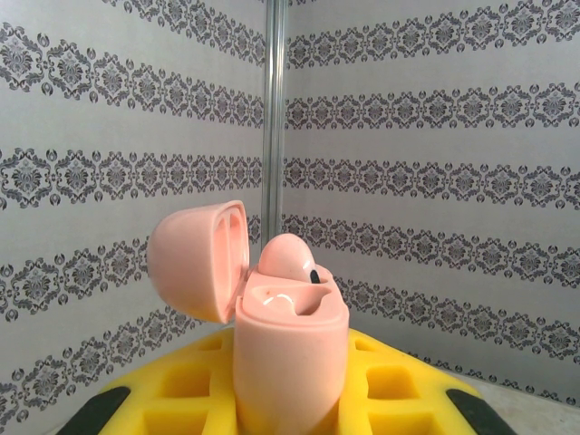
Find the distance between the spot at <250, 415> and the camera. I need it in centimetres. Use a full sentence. The photo places the spot at <250, 415> at a depth of 6.5 centimeters.
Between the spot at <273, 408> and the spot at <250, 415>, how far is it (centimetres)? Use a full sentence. distance from the spot at <250, 415> to the spot at <273, 408> is roughly 0.5 centimeters
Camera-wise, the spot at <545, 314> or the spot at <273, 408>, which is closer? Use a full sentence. Looking at the spot at <545, 314> and the spot at <273, 408>, the camera sits closer to the spot at <273, 408>.
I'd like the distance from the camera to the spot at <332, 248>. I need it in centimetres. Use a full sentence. The estimated depth of the spot at <332, 248> from the camera is 81.7 centimeters.
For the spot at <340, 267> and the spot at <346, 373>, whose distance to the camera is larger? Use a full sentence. Between the spot at <340, 267> and the spot at <346, 373>, the greater distance from the camera belongs to the spot at <340, 267>.
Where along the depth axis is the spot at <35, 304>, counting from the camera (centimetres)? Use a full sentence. The range from the camera to the spot at <35, 304> is 44.3 centimeters.
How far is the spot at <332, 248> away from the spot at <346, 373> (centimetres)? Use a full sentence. A straight line from the spot at <332, 248> to the spot at <346, 373> would be 75.1 centimeters long.
